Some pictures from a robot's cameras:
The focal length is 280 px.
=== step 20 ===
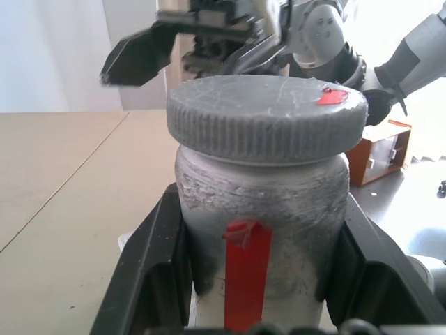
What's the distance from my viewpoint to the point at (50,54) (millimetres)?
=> 889
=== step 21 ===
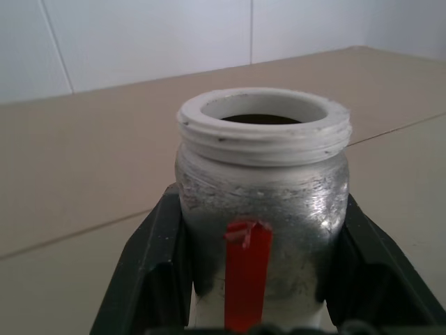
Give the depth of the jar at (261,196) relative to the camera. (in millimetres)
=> 56
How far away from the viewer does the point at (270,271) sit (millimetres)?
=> 62
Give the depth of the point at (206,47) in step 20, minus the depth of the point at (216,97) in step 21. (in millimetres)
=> 98
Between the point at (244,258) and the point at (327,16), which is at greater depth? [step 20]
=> point at (327,16)
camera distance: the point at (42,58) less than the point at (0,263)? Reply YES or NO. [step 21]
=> NO
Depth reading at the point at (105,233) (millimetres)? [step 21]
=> 213
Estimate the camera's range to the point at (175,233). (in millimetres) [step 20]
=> 64
